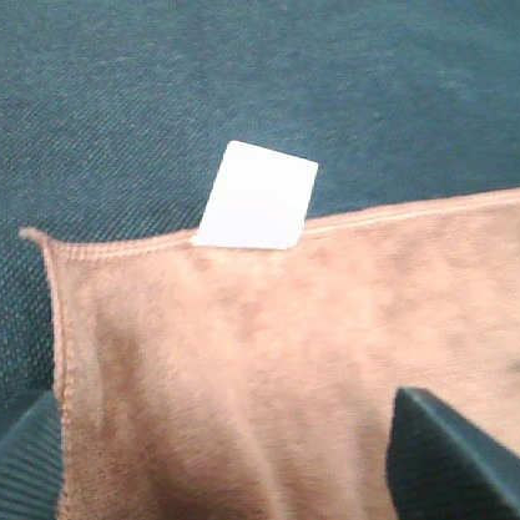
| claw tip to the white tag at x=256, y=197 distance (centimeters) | 9.9 |
